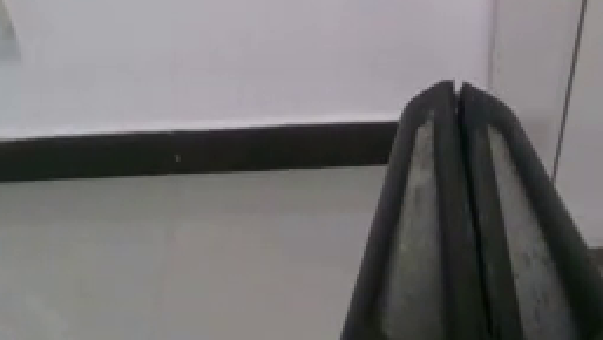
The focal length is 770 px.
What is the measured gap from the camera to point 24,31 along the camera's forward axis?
79.5cm

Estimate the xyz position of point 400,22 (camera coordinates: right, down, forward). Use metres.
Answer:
(0.101, -0.153, 0.777)

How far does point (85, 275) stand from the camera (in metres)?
0.84

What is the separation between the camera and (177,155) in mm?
894

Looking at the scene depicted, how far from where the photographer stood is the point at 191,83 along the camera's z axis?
0.83 meters

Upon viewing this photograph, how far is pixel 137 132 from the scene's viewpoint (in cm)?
87.6

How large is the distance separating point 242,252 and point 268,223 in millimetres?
44

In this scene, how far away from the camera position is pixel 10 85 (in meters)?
0.84

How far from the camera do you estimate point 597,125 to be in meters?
0.55

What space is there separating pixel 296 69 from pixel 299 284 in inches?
8.97

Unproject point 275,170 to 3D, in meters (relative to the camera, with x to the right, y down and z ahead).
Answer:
(-0.030, -0.001, 0.911)

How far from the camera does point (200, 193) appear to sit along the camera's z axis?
0.90m

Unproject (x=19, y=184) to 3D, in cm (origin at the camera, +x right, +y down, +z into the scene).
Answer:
(-32.5, 1.5, 92.9)

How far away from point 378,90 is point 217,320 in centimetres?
29.7

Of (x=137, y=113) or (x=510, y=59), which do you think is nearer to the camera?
(x=510, y=59)

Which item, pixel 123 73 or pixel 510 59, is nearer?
pixel 510 59

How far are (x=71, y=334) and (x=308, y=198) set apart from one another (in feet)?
0.93

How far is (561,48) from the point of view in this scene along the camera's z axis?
0.50 meters

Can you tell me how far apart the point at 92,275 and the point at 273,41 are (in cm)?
31.1

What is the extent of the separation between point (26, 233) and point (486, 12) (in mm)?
553
